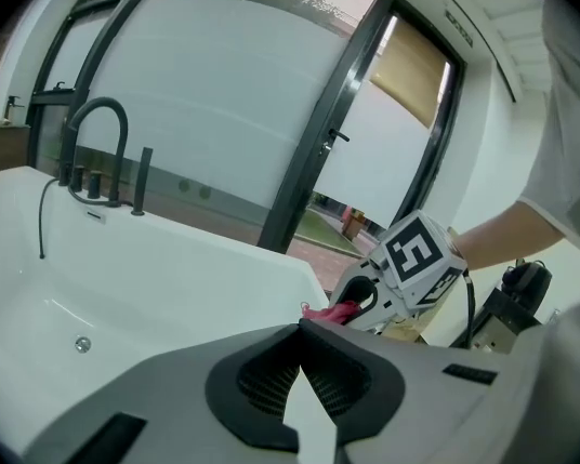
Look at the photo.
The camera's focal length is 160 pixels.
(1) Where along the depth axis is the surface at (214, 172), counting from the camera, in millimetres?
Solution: 811mm from the camera.
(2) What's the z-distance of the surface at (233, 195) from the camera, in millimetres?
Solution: Its depth is about 878mm.
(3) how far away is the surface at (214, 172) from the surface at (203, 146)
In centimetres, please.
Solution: roughly 14.8cm
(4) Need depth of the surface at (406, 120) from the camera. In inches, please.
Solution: That's 33.3in.
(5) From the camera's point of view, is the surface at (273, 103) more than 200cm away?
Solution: no
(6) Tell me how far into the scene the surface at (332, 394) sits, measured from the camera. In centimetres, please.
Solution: Around 6.4cm.
